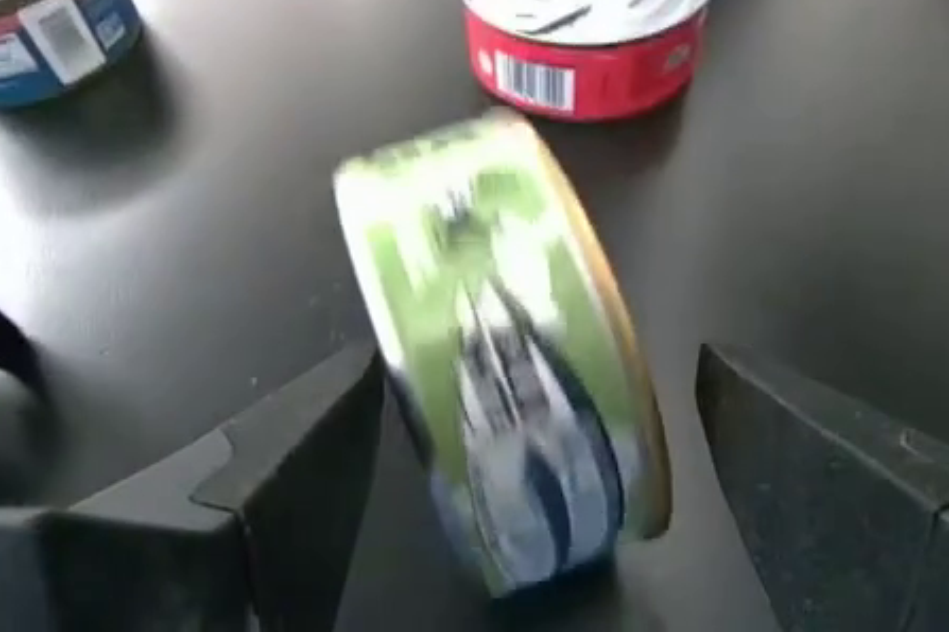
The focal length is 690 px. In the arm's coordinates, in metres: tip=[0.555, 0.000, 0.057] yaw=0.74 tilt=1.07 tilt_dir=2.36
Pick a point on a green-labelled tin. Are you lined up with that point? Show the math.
Green-labelled tin: pixel (504, 367)
Where the gripper would land if lowered vertically: (550, 376)
Error right in the image ≈ -0.006 m
Error up in the image ≈ -0.009 m
Image right, in the arm's axes = (cos(yaw), sin(yaw)) = (cos(0.74), sin(0.74)) = (0.738, 0.674)
Image up, in the arm's axes = (-sin(yaw), cos(yaw)) = (-0.674, 0.738)
Move = error right × image right + error up × image up = -0.006 × (0.738, 0.674) + (-0.009) × (-0.674, 0.738) = (0.002, -0.011) m
Goal = tip + move = (0.555, 0.000) + (0.002, -0.011) = (0.557, -0.011) m
Length of the move = √(0.002² + (-0.011)²) = 0.011 m
Lined up (within 0.02 m)? 0.011 < 0.02, so yes
